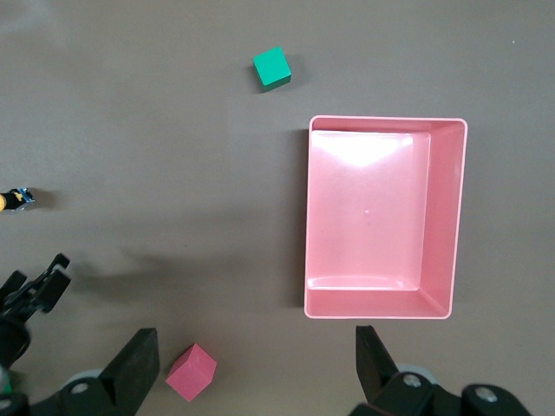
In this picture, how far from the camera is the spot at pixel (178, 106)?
I'd say 0.598m.
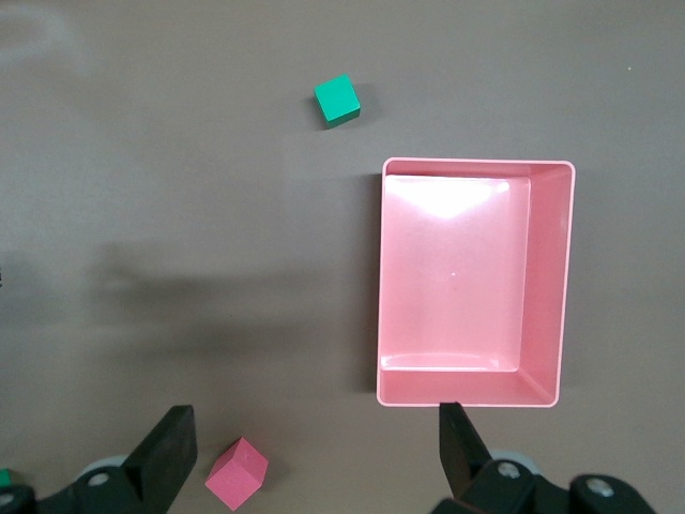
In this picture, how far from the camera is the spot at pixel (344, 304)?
I'd say 0.635m.
